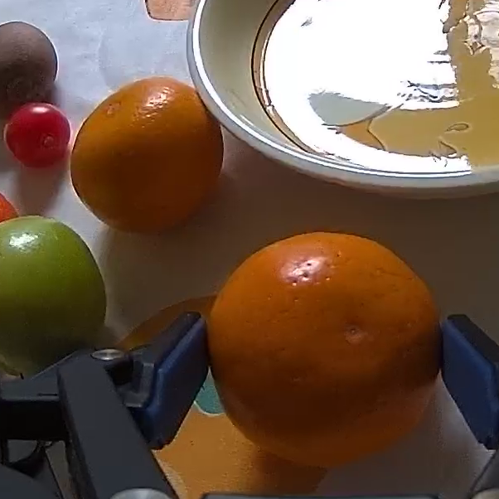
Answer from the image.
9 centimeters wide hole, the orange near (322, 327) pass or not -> yes
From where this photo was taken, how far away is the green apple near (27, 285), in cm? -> approx. 17.0 centimeters
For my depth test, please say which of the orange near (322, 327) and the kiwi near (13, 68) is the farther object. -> the kiwi
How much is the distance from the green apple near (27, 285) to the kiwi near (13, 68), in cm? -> approx. 14.6 centimeters
